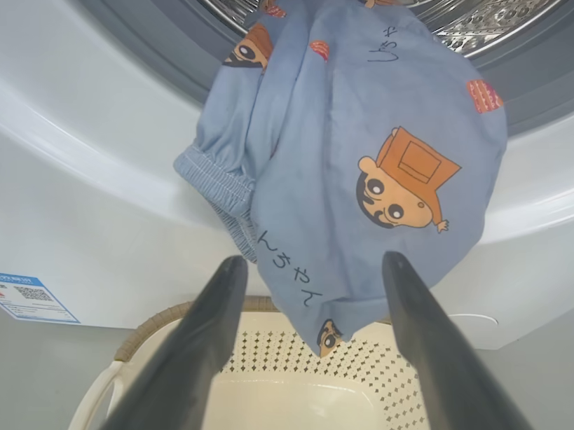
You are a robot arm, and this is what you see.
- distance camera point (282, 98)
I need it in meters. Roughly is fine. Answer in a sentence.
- The z-distance from the camera to point (282, 98) is 0.15 meters.
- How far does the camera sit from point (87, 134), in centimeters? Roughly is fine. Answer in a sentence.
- Measured from the camera, point (87, 134) is 20 centimeters away.
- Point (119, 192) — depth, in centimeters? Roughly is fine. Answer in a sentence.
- Relative to the camera, point (119, 192) sits at a depth of 22 centimeters.
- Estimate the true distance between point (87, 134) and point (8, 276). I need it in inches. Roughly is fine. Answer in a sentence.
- Point (8, 276) lies at a distance from point (87, 134) of about 7 inches.
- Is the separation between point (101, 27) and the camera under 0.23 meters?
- yep
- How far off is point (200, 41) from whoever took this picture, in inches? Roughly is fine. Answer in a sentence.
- The distance between the lens and point (200, 41) is 7 inches.
